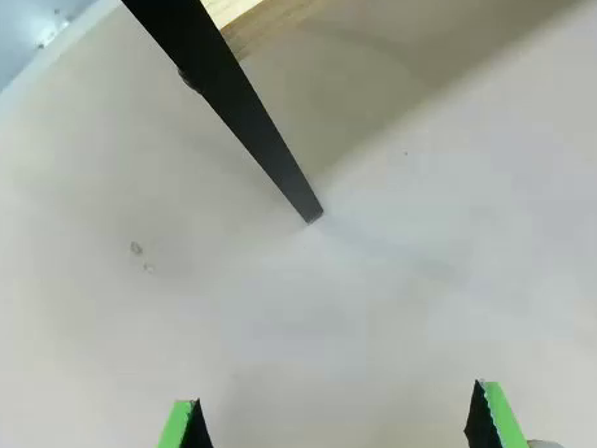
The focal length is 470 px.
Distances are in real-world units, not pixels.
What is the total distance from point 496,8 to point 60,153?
292 millimetres

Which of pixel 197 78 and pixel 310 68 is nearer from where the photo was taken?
pixel 197 78

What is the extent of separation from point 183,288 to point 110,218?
6.5cm

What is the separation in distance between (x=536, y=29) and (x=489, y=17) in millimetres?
30

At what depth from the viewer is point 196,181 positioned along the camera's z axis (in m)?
0.261

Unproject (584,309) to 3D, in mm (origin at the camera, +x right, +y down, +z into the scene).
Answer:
(150, 42, 212)

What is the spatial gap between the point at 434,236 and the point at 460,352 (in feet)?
0.197

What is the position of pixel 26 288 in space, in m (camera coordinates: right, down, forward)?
(-0.177, 0.039, 0.269)

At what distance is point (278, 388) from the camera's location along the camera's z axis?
23.2 centimetres

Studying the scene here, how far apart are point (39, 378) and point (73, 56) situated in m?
0.222

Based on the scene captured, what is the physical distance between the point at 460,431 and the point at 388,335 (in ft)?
0.206

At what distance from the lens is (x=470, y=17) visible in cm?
25.4

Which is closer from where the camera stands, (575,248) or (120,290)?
(575,248)

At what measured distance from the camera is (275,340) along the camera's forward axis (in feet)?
0.778

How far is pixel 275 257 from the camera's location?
24.5cm

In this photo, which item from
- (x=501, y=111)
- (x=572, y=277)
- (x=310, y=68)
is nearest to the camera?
(x=572, y=277)

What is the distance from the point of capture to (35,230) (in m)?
0.275

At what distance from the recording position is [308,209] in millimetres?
233

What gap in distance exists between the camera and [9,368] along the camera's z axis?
26.2 centimetres

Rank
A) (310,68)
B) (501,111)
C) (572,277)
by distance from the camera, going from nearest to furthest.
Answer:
1. (572,277)
2. (501,111)
3. (310,68)

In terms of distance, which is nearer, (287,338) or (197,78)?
(197,78)

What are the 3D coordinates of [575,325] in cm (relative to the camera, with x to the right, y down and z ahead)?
(14.4, 5.0, 21.1)

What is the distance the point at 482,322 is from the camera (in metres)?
0.221
